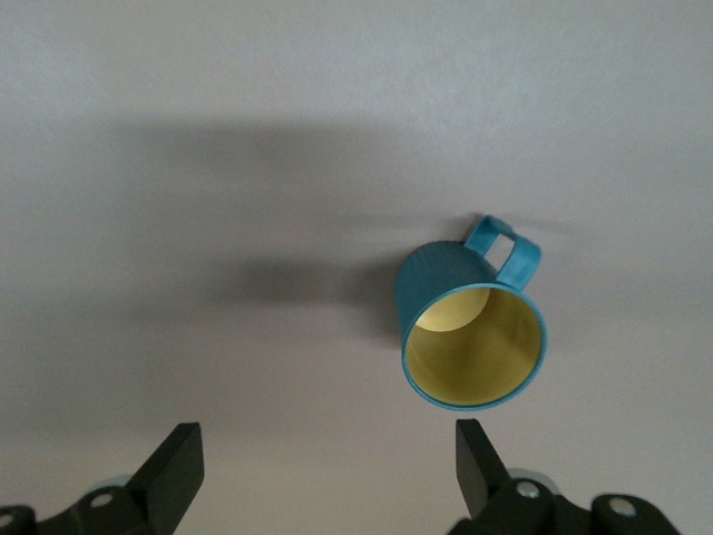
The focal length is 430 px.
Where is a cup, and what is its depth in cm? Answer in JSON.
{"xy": [474, 334], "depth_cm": 31.9}
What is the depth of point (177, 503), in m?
0.128
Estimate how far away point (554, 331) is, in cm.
34.5
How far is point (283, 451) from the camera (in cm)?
38.8
